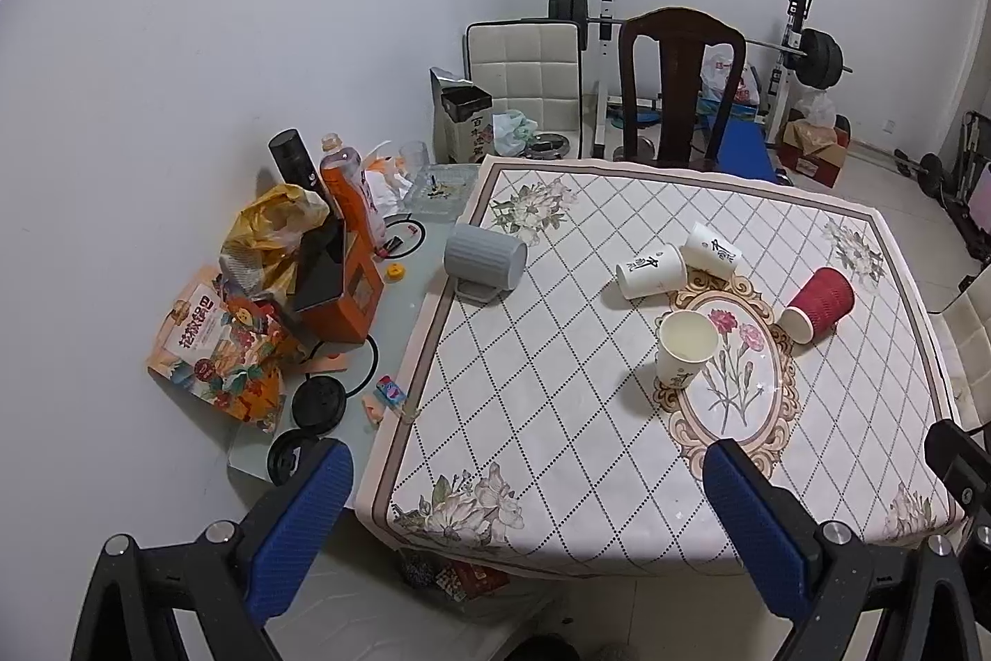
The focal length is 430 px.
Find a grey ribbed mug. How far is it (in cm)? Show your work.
Position in the image: (485, 260)
Opposite edges: (444, 253), (521, 277)
Size in the image = √((521 − 444)² + (277 − 253)²) = 81 px
Real size ≈ 11.7 cm
Depth = focal length × real size / size in the image = 430 × 11.7 / 81 = 62.1 cm
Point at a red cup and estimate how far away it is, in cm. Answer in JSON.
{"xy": [825, 298], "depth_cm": 50.5}
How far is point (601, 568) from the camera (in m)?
0.43
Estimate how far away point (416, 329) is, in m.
0.61
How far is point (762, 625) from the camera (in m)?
0.80
